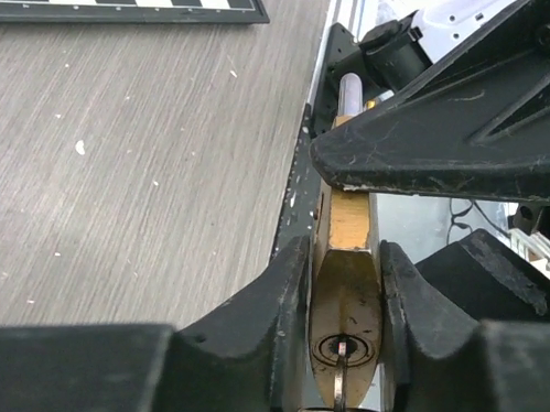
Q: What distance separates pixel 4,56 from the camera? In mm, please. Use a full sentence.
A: Relative to the camera, pixel 4,56 sits at a depth of 370 millimetres.
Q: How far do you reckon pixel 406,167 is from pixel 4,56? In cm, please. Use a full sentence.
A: A string stretched from pixel 406,167 to pixel 4,56 would measure 36.3 centimetres.
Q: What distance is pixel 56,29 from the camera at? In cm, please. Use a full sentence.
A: Seen from the camera, pixel 56,29 lies at a depth of 39.9 centimetres.
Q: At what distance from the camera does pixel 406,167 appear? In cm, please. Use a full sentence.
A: The distance from the camera to pixel 406,167 is 9.9 centimetres.
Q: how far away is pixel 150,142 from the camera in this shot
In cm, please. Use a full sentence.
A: From the viewpoint of this photo, pixel 150,142 is 42.5 centimetres away.
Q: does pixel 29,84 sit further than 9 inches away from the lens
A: yep
